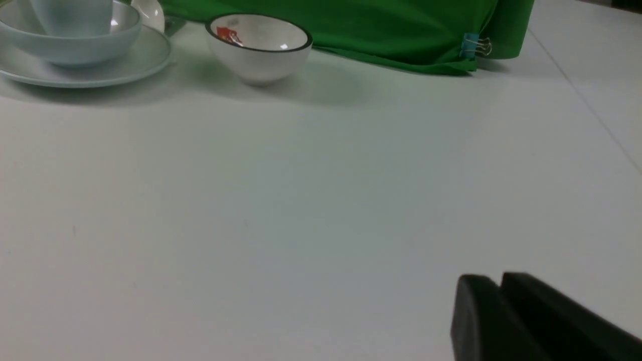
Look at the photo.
<question>Which one is more in the foreground, the surface at (x=447, y=44) or the surface at (x=4, y=181)?</question>
<answer>The surface at (x=4, y=181).</answer>
<question>Please verify whether the lens is less than 510mm from the surface at (x=51, y=252). (Y/N)</question>
<answer>Y.</answer>
<question>Is the surface at (x=562, y=266) nearer than 510mm to the camera or not? (Y/N)</question>
<answer>Y.</answer>
